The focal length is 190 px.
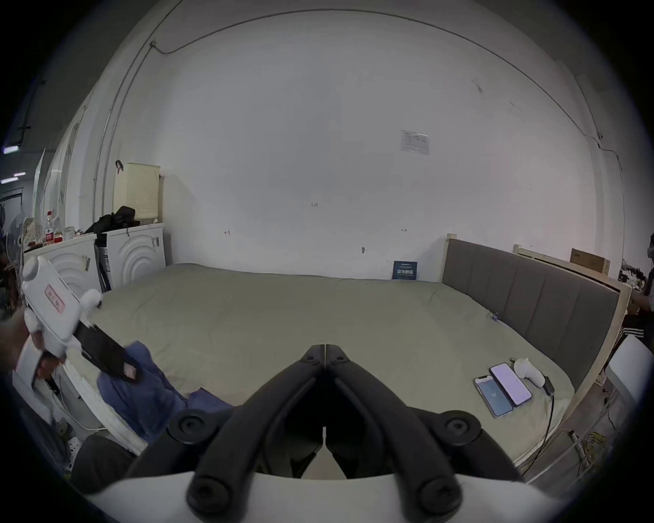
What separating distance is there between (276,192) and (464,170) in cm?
138.5

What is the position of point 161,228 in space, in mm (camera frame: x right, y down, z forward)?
(-1321, -266, 1159)

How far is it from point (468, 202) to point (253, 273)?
1.621 metres

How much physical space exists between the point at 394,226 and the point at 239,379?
1.194 metres

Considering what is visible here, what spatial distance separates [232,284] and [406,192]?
1216 millimetres

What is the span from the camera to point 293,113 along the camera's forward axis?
1.080m

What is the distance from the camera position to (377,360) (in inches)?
18.98

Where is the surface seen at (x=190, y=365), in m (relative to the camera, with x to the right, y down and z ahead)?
(-0.356, 0.270, 0.375)

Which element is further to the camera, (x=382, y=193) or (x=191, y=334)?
(x=382, y=193)

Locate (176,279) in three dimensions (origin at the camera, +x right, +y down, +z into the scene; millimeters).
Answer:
(-910, 107, 934)

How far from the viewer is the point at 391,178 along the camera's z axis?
1.162 meters

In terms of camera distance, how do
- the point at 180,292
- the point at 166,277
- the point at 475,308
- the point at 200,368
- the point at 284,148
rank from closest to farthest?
the point at 200,368 < the point at 475,308 < the point at 180,292 < the point at 166,277 < the point at 284,148

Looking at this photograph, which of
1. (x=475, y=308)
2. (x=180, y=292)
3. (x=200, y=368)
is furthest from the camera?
(x=180, y=292)

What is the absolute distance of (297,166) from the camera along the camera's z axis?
1168 mm

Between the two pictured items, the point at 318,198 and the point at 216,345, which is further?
the point at 318,198

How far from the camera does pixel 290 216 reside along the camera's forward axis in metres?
1.239

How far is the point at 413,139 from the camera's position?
1089 mm

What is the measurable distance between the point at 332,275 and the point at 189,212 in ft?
4.076

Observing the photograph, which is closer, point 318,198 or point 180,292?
point 180,292

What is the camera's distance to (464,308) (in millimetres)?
718

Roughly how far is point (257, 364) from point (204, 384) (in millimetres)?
150

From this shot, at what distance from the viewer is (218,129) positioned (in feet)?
3.636

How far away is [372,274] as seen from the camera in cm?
129.7
